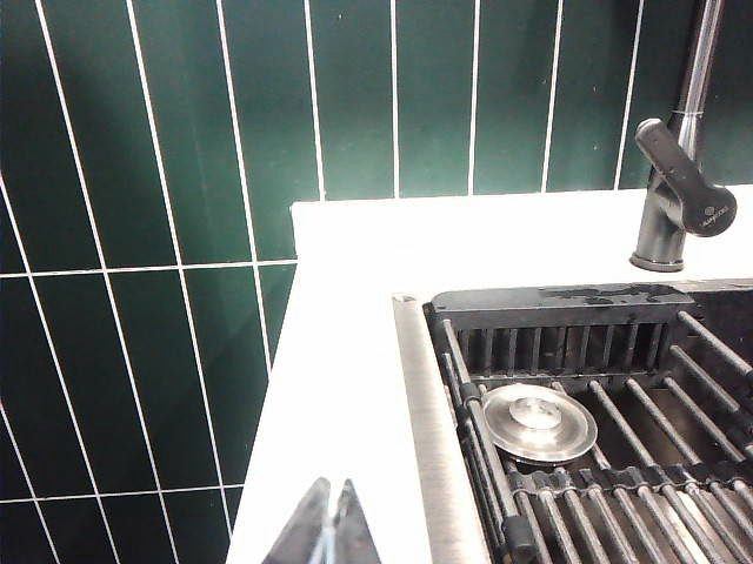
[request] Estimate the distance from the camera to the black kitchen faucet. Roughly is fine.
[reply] 0.43 m
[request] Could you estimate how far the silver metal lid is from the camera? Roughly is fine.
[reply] 0.38 m
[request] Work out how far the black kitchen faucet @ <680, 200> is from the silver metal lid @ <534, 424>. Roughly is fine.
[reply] 0.22 m
